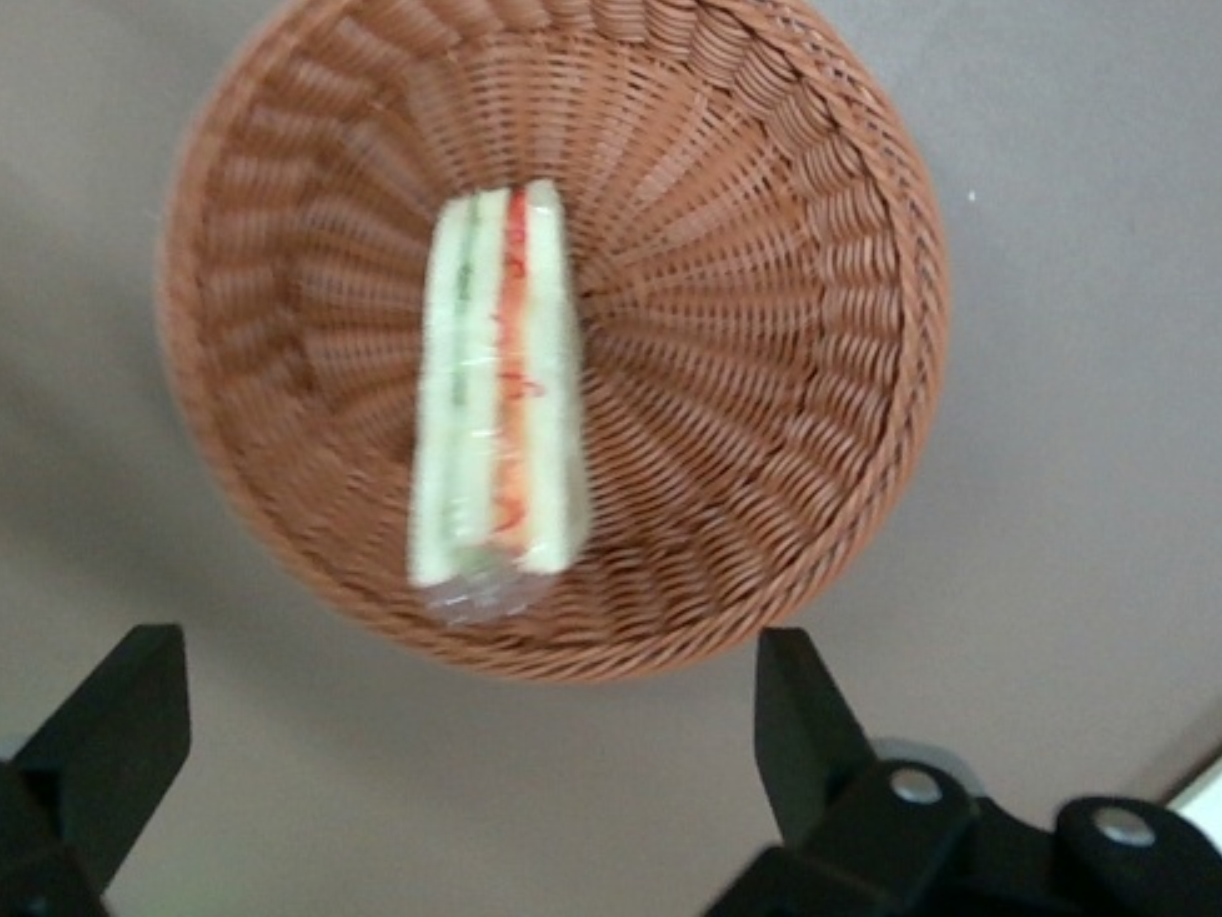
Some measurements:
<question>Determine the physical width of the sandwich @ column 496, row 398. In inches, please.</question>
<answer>about 2.2 in</answer>
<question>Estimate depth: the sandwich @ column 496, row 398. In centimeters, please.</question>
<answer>about 32.7 cm</answer>
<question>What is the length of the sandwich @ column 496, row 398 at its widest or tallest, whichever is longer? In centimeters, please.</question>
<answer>about 15.8 cm</answer>
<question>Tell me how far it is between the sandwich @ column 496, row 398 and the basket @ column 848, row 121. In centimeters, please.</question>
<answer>about 15.0 cm</answer>
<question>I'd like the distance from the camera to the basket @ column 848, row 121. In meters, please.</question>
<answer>about 0.323 m</answer>
